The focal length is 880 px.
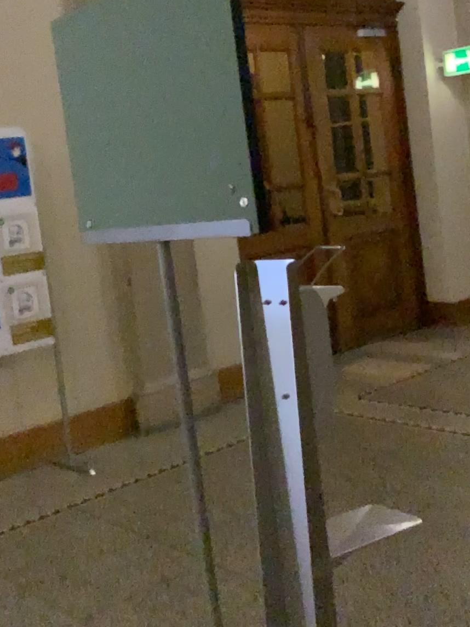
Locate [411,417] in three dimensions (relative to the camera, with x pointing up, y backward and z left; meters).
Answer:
(-0.58, -5.07, -0.98)

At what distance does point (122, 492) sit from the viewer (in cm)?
447

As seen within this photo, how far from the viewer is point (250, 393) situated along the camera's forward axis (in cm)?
165

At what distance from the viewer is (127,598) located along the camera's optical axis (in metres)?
3.33

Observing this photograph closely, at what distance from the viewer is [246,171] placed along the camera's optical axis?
118cm

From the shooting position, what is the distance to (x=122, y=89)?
1.37 meters

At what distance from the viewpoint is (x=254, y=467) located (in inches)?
65.4

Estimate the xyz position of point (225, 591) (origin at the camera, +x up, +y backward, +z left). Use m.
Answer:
(-0.96, -3.19, 0.03)

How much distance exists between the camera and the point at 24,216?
482 centimetres

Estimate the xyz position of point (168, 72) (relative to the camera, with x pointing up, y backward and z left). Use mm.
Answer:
(352, -1263, 97)

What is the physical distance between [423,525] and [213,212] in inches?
108

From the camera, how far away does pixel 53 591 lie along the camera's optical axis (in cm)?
347

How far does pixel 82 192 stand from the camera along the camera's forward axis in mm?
1538
